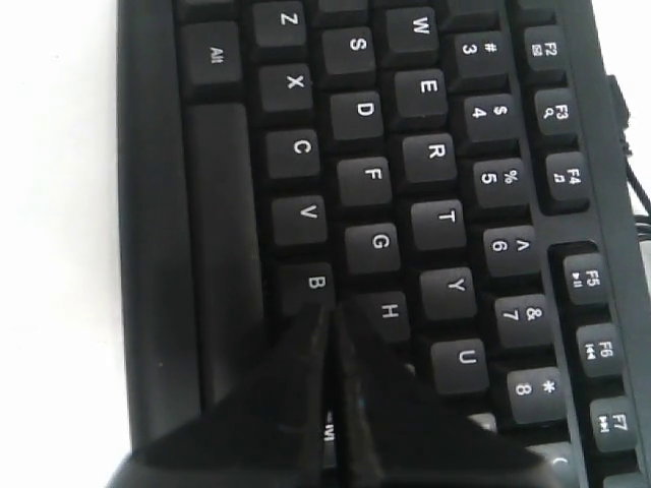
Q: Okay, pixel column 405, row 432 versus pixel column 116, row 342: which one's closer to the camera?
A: pixel column 405, row 432
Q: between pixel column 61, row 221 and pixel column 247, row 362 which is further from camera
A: pixel column 61, row 221
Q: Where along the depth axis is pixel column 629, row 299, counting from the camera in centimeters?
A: 14.0 centimetres
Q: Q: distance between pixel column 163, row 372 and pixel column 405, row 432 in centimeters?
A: 8.8 centimetres
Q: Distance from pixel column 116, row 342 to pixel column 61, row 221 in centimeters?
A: 4.0 centimetres
